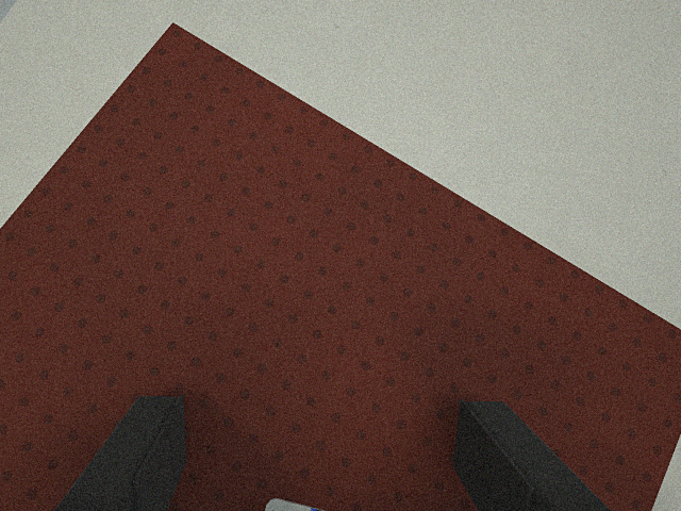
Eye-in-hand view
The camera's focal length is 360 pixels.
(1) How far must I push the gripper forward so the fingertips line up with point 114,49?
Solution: 5.4cm
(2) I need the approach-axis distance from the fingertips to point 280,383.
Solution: 1.1cm
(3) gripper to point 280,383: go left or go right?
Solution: left
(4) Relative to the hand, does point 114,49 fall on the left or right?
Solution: left
